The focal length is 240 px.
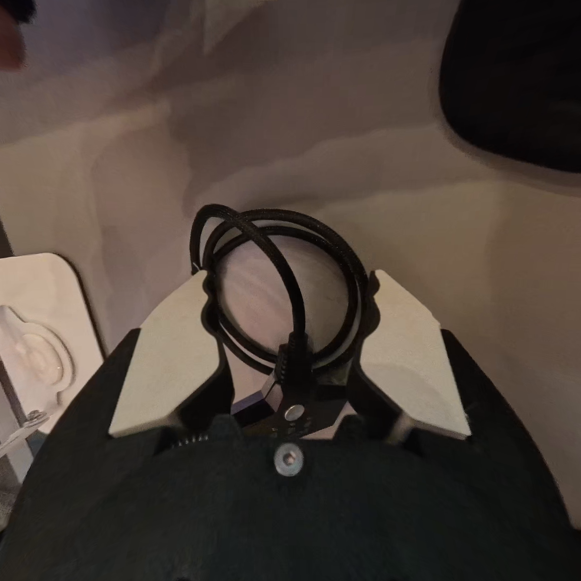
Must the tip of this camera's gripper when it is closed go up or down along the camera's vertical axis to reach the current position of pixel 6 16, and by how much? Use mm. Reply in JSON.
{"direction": "up", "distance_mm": 112}

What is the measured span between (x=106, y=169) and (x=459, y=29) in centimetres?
25.1

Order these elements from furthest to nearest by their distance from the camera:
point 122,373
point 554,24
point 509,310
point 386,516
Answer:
1. point 509,310
2. point 554,24
3. point 122,373
4. point 386,516

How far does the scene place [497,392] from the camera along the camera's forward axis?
0.066m

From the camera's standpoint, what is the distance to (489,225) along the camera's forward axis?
0.487 ft

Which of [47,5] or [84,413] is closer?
[84,413]

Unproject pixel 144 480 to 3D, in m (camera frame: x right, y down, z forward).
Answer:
(-0.028, 0.036, 0.046)

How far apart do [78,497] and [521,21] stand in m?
0.224

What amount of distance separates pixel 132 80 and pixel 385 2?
0.570 ft

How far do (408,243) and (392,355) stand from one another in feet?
0.363

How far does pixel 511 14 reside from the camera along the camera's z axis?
4.30 inches

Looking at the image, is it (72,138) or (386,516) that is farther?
(72,138)

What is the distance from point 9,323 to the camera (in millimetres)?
273

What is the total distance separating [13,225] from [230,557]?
35.7 cm

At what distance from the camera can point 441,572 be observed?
1.44 inches

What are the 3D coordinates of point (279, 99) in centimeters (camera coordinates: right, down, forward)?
(-0.7, -12.4, 15.9)

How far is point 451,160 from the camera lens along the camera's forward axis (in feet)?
0.475

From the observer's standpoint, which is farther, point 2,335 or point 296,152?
point 2,335

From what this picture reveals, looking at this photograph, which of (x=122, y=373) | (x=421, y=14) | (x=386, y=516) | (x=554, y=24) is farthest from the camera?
(x=421, y=14)

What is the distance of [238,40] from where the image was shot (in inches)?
6.11

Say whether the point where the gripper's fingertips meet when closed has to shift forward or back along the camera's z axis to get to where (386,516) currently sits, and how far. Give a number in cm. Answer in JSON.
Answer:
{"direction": "back", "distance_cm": 10.1}

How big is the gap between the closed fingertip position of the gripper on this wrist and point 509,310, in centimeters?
14.4

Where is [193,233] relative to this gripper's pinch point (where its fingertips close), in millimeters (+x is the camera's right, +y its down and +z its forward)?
(-70, -30, 31)

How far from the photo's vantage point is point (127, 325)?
0.243m

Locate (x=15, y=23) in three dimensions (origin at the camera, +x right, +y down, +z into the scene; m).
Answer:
(-0.129, -0.126, 0.115)

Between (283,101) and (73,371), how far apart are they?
13.31 inches

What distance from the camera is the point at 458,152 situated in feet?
0.469
